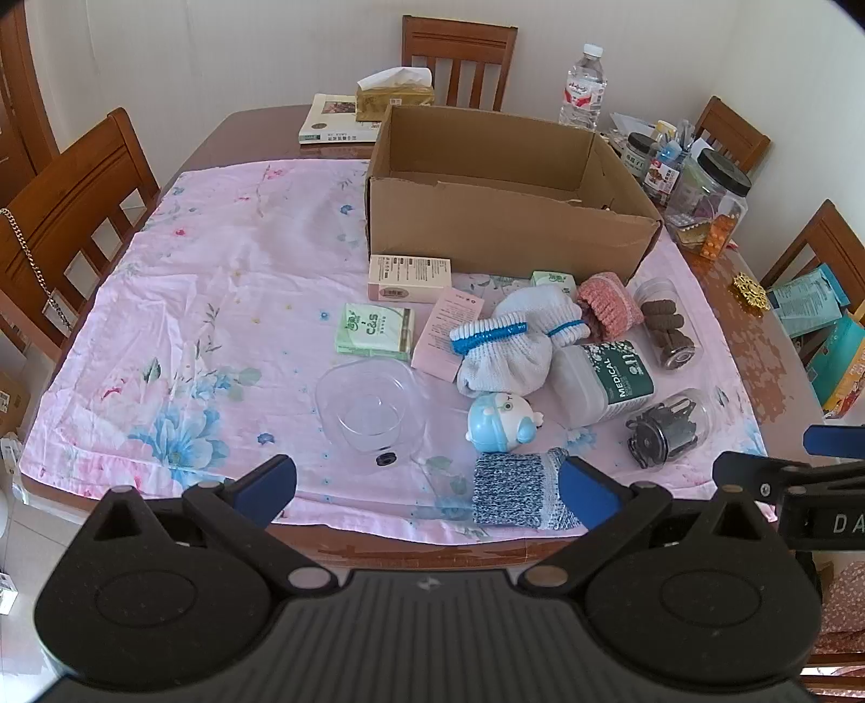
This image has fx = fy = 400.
Which has the larger depth value, the green tissue pack or the book at (328, 120)? -> book
Looking at this photo, what's the depth of the cardboard box at (497, 193)? In inches, please. No need to be exact. Number only. -> 13
Please determine how far apart the cardboard box at (497, 193) and the green tissue pack at (371, 330) are. In inches, please. No need to be exact. Number only. -> 6
Is the green tissue pack small enough across to fit a 1.1 in opening? -> no
